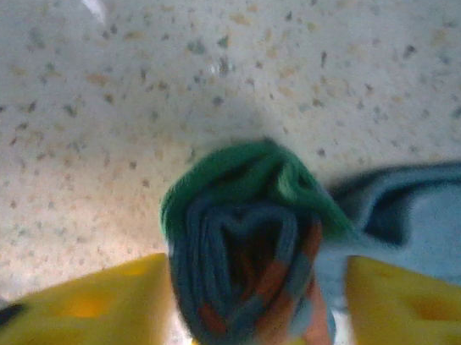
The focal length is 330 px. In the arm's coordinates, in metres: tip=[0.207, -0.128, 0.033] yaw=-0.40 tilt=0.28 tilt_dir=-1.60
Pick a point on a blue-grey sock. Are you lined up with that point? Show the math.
Blue-grey sock: at (236, 229)
Going straight down, the gripper lands at: (257, 272)
Offset right in the picture ≈ -0.005 m
Offset up in the picture ≈ 0.010 m
Picture right, in the arm's axes = (cos(yaw), sin(yaw)) = (cos(-0.40), sin(-0.40)) = (0.921, -0.389)
Picture up, in the arm's axes = (-sin(yaw), cos(yaw)) = (0.389, 0.921)
Move = offset right * picture right + offset up * picture up = -0.005 * (0.921, -0.389) + 0.010 * (0.389, 0.921) = (-0.001, 0.011) m
Goal = tip + move = (0.207, -0.128) + (-0.001, 0.011) = (0.206, -0.117) m
Distance to move = sqrt((-0.001)^2 + 0.011^2) = 0.011 m
Lined up (within 0.02 m)? 0.011 < 0.02, so yes
